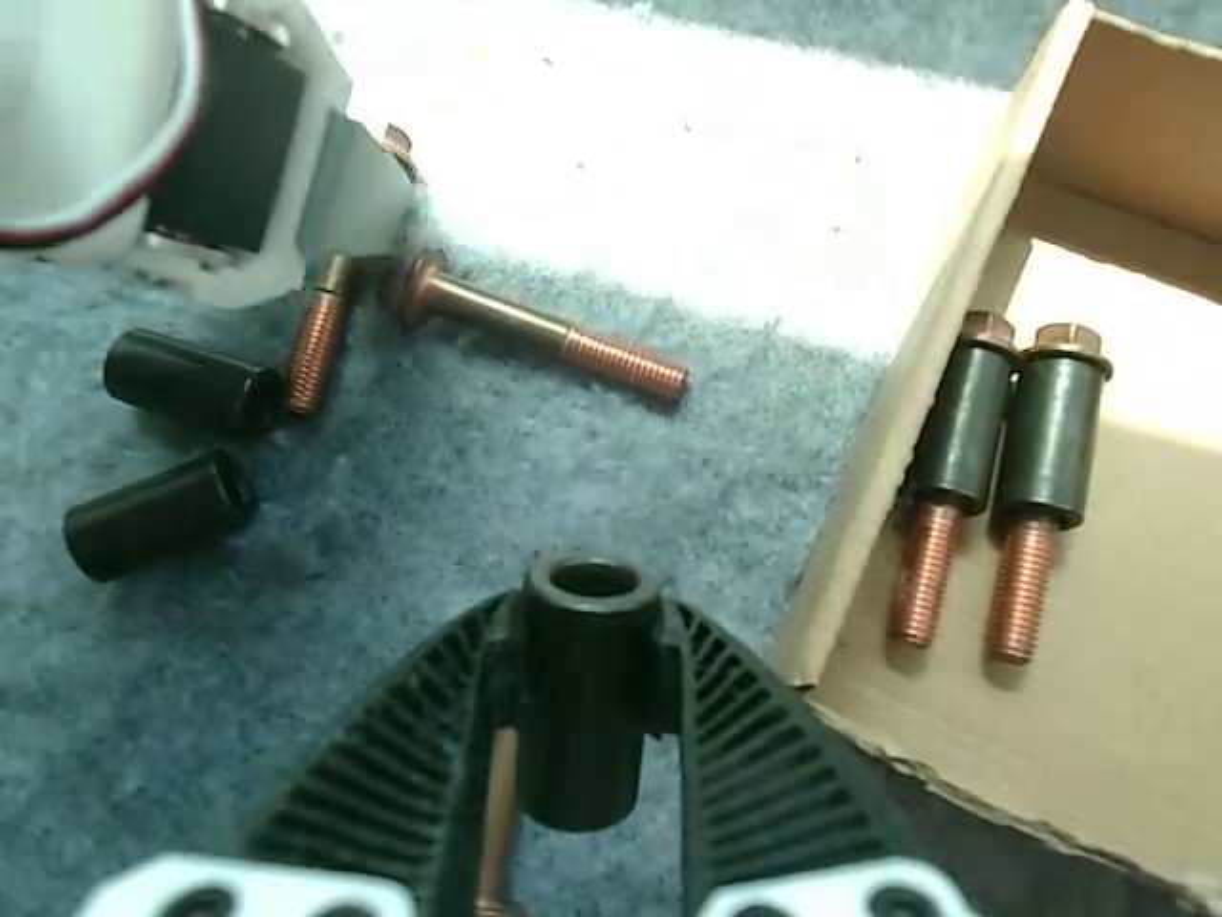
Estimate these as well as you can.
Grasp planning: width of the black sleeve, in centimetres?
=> approximately 1.9 cm
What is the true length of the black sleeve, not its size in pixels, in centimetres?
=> approximately 3.7 cm
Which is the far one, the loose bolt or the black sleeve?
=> the loose bolt
